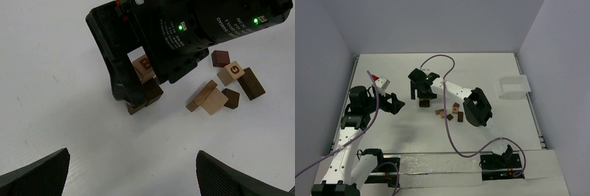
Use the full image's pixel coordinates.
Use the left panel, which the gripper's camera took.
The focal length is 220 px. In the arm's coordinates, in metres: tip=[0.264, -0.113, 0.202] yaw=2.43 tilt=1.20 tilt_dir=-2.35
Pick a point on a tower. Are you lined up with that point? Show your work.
Tower: pixel (153, 92)
Spot straight below the gripper: (112, 177)
Error right in the image ≈ 0.054 m
Error up in the image ≈ 0.131 m
Image right, in the arm's axes = (cos(yaw), sin(yaw)) = (cos(2.43), sin(2.43)) = (-0.757, 0.653)
Image up, in the arm's axes = (-sin(yaw), cos(yaw)) = (-0.653, -0.757)
Move = error right × image right + error up × image up = 0.054 × (-0.757, 0.653) + 0.131 × (-0.653, -0.757) = (-0.126, -0.064) m
Target = tip + move = (0.264, -0.113) + (-0.126, -0.064) = (0.138, -0.177) m
Length of the move = √((-0.126)² + (-0.064)²) = 0.141 m
Lined up (within 0.02 m)? 0.141 ≥ 0.02, so no
